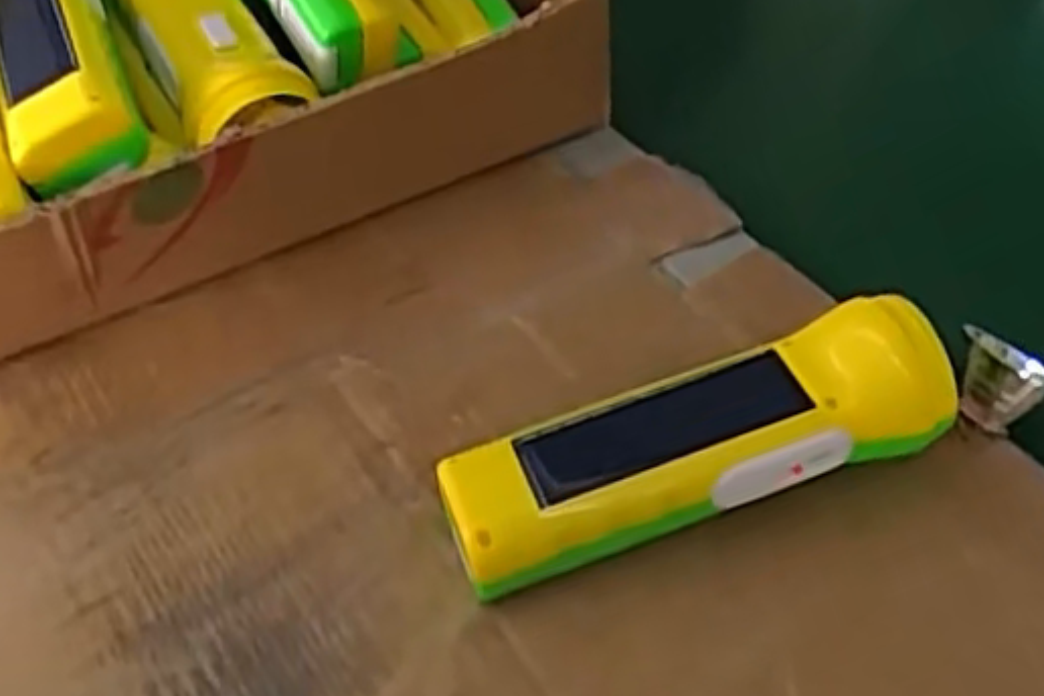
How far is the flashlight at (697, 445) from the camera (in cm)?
38.6
